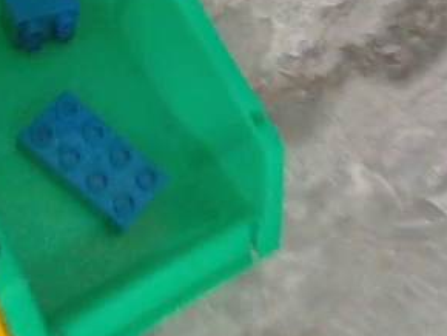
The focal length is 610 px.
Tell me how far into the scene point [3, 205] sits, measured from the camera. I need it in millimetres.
~282 mm.
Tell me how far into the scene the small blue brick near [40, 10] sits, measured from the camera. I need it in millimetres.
~276 mm.
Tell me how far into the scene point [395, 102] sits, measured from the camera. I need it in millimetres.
~373 mm.
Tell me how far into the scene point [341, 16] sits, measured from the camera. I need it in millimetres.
~374 mm.
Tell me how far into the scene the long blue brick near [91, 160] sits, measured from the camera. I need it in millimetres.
~281 mm.
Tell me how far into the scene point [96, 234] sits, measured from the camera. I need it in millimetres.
~293 mm.
